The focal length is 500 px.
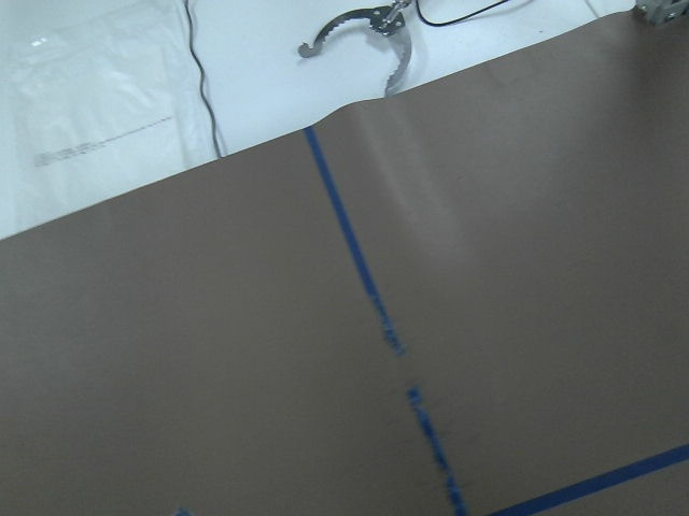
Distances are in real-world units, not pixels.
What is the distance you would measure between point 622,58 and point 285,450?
1.635 feet

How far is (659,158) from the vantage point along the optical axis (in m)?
0.46

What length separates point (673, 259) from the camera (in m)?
0.43

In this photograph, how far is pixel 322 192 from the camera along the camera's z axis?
1.643ft

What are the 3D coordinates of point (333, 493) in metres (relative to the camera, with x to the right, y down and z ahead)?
(-0.010, 0.191, 0.410)

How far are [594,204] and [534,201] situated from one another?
0.05m

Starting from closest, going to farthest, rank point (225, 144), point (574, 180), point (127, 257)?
point (574, 180)
point (127, 257)
point (225, 144)

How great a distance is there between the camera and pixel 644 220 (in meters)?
0.45

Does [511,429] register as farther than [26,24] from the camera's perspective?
No

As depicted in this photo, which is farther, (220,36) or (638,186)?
(220,36)

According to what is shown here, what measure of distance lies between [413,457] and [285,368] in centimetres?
13.3

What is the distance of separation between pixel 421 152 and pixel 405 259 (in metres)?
0.12

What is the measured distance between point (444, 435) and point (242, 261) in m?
0.24

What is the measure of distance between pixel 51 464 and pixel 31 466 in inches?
0.77

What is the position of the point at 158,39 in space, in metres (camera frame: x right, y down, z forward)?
(-0.275, -0.328, 0.738)

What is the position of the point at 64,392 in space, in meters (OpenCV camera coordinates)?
(-0.265, 0.125, 0.471)

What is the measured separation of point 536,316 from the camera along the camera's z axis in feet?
1.42

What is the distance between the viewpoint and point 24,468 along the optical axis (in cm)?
45.4

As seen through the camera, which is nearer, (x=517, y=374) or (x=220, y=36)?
(x=517, y=374)

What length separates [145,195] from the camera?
20.79 inches

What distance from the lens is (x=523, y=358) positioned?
422mm

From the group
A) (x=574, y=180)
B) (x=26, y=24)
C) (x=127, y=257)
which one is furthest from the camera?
(x=26, y=24)

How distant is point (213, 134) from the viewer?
671 millimetres
